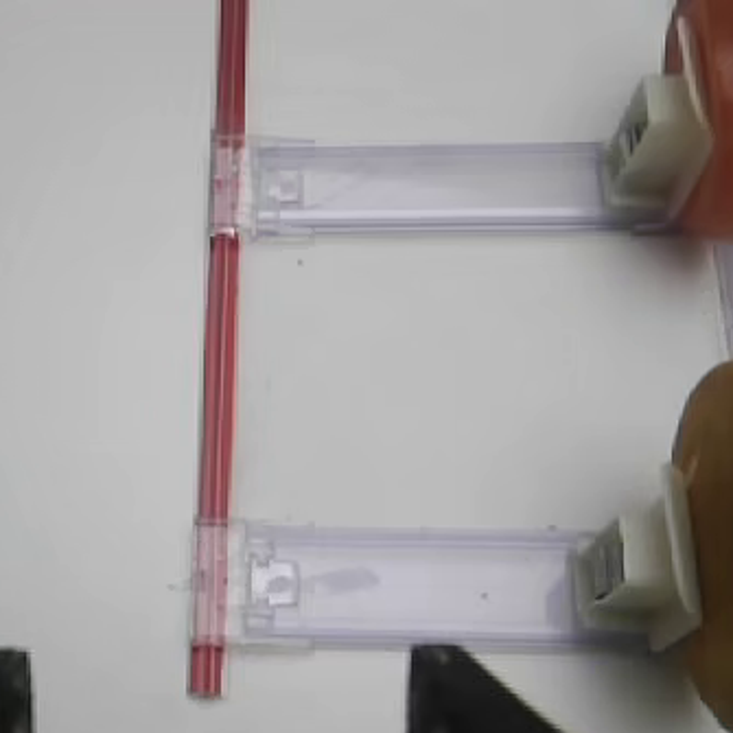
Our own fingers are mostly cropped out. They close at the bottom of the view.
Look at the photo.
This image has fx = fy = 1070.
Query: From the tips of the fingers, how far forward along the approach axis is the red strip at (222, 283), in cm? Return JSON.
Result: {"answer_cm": 26}
